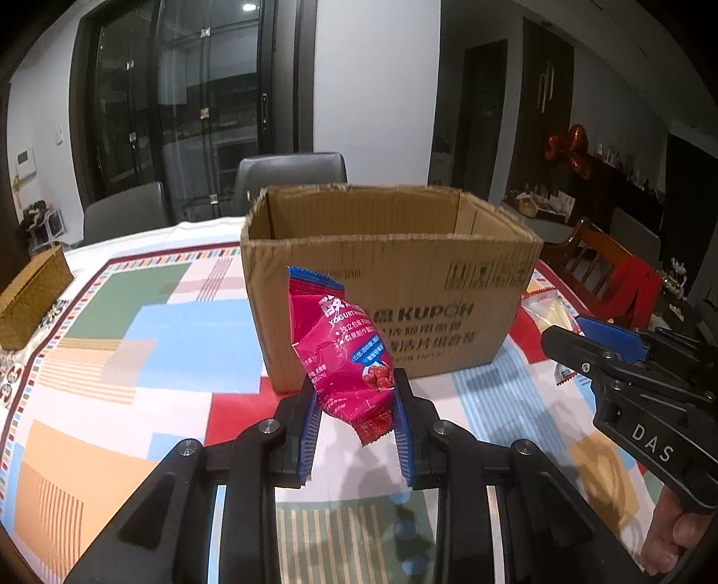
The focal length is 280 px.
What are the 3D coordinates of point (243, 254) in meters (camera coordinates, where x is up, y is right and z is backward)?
(0.031, -0.068, -0.156)

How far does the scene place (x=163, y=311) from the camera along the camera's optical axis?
1.091 ft

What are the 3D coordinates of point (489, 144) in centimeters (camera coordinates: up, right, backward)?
(166.5, 139.0, -226.5)

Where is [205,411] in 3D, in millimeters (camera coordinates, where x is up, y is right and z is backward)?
(-101, -144, -223)

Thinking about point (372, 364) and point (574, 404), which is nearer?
point (372, 364)

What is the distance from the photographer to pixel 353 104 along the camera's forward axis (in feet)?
3.431

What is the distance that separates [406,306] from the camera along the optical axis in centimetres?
19.8

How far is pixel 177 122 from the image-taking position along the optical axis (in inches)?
40.23

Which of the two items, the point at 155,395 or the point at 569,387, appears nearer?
the point at 155,395

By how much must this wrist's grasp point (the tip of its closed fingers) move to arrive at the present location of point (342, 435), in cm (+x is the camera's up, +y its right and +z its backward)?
(-7.6, -1.1, -8.8)

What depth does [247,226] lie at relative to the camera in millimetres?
173

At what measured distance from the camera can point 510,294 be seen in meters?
0.211

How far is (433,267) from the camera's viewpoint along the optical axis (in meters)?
0.181

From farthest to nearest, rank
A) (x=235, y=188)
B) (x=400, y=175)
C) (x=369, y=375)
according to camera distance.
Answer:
(x=400, y=175) > (x=235, y=188) > (x=369, y=375)

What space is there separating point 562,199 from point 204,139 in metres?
2.914

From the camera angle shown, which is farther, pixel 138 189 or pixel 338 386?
pixel 138 189

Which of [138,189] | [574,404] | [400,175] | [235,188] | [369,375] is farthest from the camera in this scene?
[400,175]

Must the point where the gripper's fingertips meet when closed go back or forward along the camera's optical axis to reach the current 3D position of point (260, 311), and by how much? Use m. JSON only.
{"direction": "forward", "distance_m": 0.050}

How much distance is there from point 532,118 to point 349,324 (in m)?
2.753

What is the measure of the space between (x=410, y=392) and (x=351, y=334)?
0.031 metres

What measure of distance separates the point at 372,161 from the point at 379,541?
1409 millimetres

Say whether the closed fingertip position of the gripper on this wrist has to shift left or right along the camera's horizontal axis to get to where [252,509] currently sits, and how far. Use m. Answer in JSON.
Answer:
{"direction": "left", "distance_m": 0.023}

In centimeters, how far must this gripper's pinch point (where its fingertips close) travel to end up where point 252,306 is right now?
9.2

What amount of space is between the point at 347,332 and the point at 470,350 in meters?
0.191

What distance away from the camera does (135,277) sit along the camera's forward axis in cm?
40.1

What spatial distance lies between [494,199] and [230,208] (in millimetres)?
2363

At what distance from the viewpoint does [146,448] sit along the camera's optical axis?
0.178m
